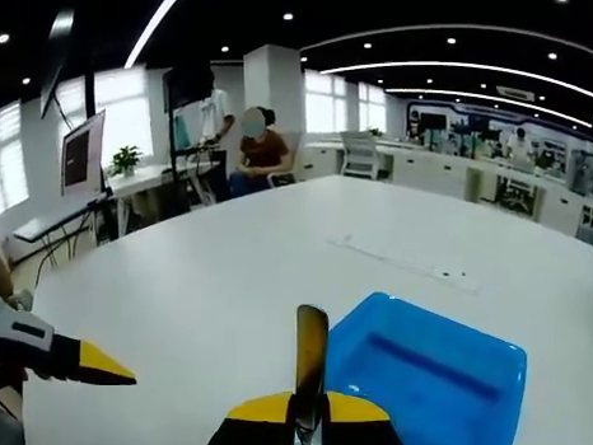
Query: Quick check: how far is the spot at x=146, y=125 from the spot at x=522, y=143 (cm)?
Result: I'd say 536.7 cm.
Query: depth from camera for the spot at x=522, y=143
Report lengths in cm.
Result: That's 275.3 cm.
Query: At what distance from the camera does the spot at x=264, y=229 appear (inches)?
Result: That's 22.9 in.
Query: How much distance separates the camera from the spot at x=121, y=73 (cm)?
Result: About 281.2 cm.
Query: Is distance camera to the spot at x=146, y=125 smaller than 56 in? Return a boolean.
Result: false
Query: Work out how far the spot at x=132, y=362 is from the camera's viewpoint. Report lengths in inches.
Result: I'd say 9.1 in.
